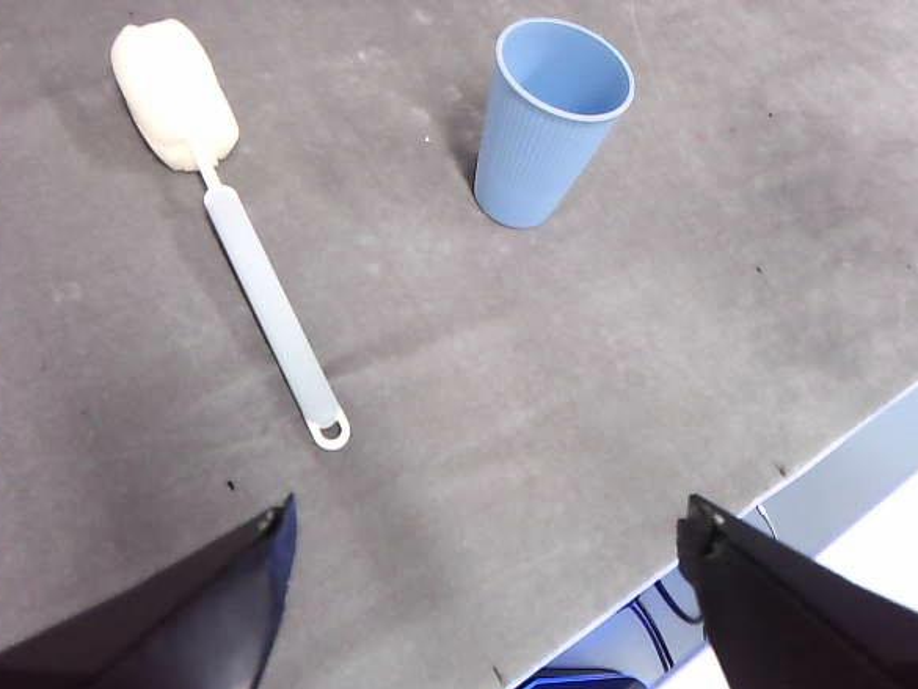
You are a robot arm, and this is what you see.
<question>What's the forward offset of the brush from the fingertips along the tool axis (centimeters)?</question>
<answer>28.1 cm.</answer>
<question>What's the lateral misalignment of the brush relative to the jaws (centimeters)?</question>
<answer>Left: 13.5 cm.</answer>
<question>What vertical jog, in the gripper frame, puts the fingertips in line with the brush (centimeters)?</question>
<answer>Up: 0.7 cm.</answer>
